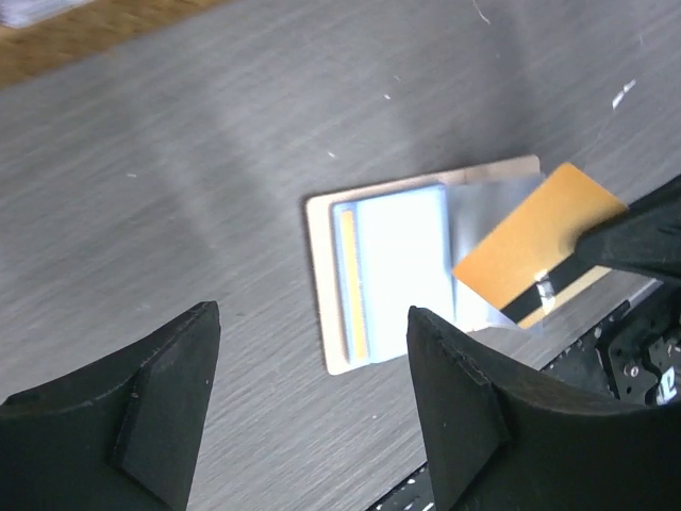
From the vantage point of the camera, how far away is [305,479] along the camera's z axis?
278 millimetres

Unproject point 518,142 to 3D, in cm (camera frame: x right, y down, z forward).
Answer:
(11.2, -7.1, 29.4)

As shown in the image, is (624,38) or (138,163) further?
(624,38)

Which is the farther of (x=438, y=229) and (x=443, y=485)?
(x=438, y=229)

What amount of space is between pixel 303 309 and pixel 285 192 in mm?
65

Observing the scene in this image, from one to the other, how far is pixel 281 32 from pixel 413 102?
82 millimetres

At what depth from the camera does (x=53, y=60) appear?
175mm

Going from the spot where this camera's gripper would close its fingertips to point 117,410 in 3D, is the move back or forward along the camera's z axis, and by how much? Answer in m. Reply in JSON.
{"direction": "back", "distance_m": 0.076}

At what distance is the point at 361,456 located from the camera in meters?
0.292

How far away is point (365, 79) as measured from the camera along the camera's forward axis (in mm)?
242

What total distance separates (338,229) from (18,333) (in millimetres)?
158

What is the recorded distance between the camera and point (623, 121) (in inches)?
13.00

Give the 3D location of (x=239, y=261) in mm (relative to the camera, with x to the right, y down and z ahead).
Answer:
(-52, 3, 233)

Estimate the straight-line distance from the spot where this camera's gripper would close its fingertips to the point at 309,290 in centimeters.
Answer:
10.4

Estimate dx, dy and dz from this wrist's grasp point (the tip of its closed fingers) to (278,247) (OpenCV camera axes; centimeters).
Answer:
(-2.3, -2.3, 9.1)

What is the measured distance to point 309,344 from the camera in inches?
10.21

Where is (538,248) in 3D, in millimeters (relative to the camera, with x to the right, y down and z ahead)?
(98, -3, 233)

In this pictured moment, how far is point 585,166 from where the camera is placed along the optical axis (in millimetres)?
324

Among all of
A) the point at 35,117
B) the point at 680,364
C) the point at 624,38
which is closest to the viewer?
the point at 35,117

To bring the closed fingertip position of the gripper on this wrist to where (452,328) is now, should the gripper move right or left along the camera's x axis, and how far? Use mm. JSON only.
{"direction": "right", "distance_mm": 39}

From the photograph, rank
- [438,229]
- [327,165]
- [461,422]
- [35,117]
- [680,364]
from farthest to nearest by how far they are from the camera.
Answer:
[680,364] > [438,229] > [327,165] > [35,117] > [461,422]

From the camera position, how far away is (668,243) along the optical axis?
0.204 meters

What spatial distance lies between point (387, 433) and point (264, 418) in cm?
8.7

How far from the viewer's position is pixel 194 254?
0.222m

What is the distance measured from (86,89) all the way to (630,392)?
43.7cm

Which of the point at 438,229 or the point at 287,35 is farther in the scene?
the point at 438,229

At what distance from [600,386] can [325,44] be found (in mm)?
339
